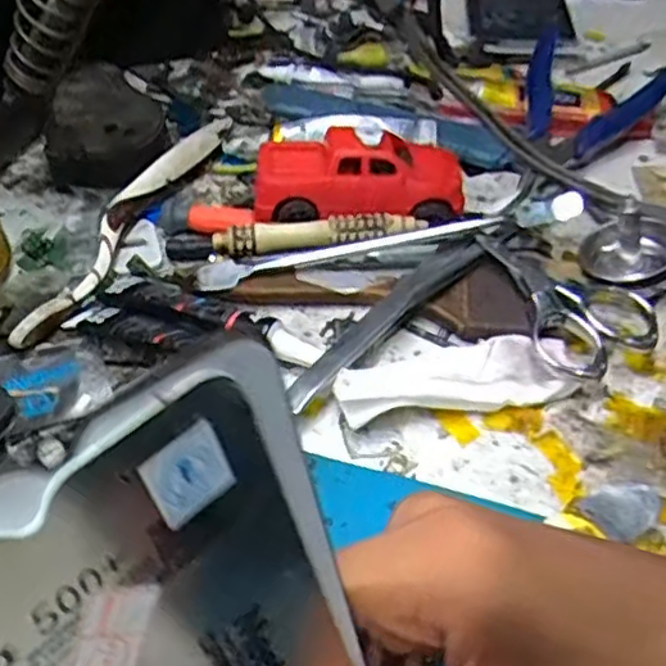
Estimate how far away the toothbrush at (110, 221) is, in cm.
37.2
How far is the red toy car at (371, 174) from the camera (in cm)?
36.1
